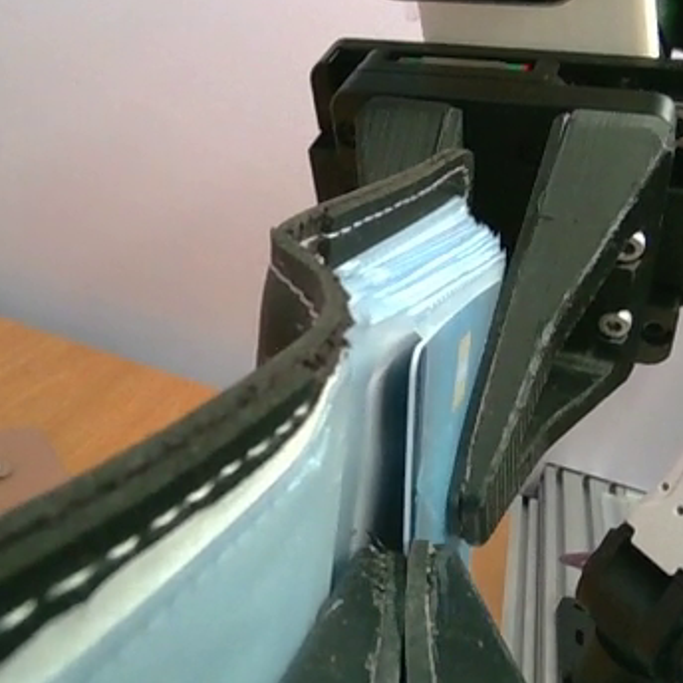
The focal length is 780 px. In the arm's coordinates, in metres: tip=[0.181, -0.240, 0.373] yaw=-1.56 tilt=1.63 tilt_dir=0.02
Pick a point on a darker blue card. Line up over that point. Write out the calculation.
Darker blue card: at (445, 408)
Where the gripper would land: below the image
Offset right in the image ~ 0.003 m
Offset up in the image ~ 0.024 m
Image right, in the arm's axes = (cos(yaw), sin(yaw)) = (cos(-1.56), sin(-1.56)) = (0.011, -1.000)
Image up, in the arm's axes = (-sin(yaw), cos(yaw)) = (1.000, 0.011)
Move = offset right * image right + offset up * image up = 0.003 * (0.011, -1.000) + 0.024 * (1.000, 0.011) = (0.024, -0.003) m
New position = tip + move = (0.181, -0.240) + (0.024, -0.003) = (0.205, -0.243) m
Distance to move = sqrt(0.024**2 + (-0.003)**2) = 0.024 m
Lined up to begin with (within 0.02 m)? 0.024 >= 0.02, so no
